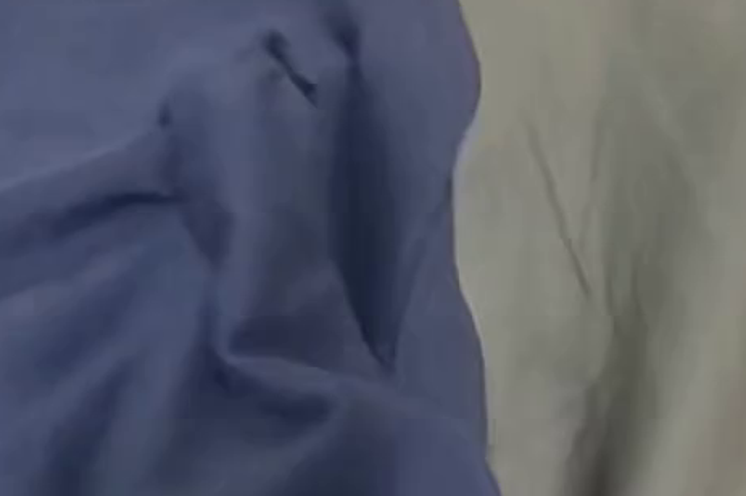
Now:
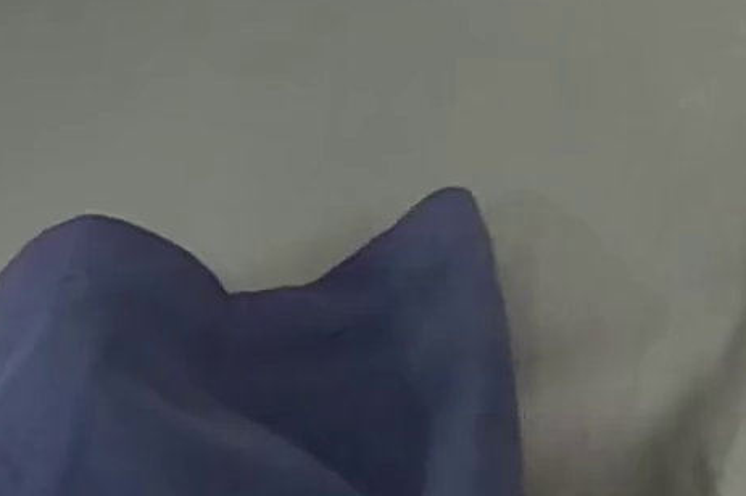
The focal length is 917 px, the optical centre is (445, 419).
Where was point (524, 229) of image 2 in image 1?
out of view
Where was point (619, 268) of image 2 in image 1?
out of view
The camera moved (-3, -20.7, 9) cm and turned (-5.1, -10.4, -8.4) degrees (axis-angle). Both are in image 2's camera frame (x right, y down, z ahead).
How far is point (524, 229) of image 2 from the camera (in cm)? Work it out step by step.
Same point in image 1: out of view, so can't triangulate
Estimated depth ~ 18.4 cm
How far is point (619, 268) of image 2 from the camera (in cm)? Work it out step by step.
Same point in image 1: out of view, so can't triangulate
Estimated depth ~ 17.7 cm
